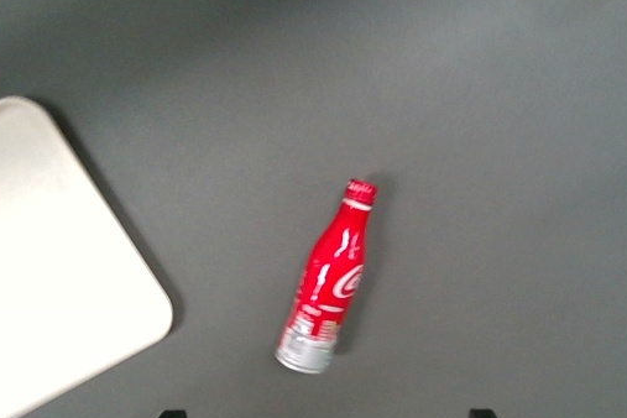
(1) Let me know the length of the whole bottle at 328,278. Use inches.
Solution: At full length, the whole bottle at 328,278 measures close to 7.3 inches.
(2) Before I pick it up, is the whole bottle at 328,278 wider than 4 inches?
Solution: nope
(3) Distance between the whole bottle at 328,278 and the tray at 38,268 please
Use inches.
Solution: In the real scene, the whole bottle at 328,278 and the tray at 38,268 are separated by 12.0 inches, point to point.
